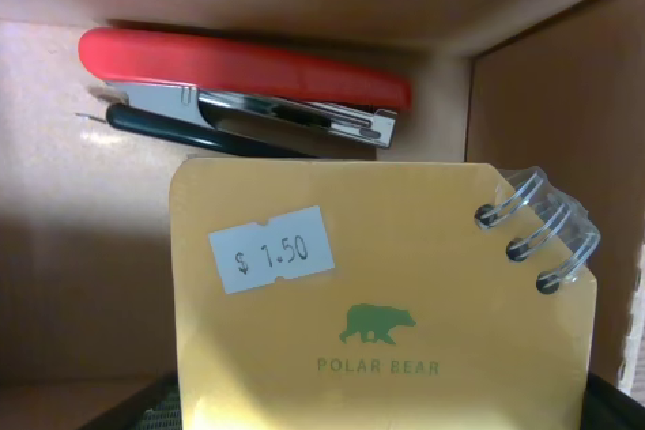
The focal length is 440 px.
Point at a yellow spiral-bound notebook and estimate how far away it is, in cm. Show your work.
Pixel: (384, 315)
Edges: (177, 321), (591, 325)
Apparent span = sqrt((591 - 177)^2 + (325 - 321)^2) = 414 px
Actual span: about 7.5 cm
Distance from the camera = focal length * actual span / apparent span = 440 * 7.5 / 414 = 8.0 cm
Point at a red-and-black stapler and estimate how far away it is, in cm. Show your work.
Pixel: (176, 72)
Edges: (93, 74), (394, 124)
Apparent span = sqrt((394 - 93)^2 + (124 - 74)^2) = 305 px
Actual span: about 9.3 cm
Distance from the camera = focal length * actual span / apparent span = 440 * 9.3 / 305 = 13.4 cm
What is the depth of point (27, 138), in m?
0.150
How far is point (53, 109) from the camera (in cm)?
14.9
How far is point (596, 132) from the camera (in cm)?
10.1
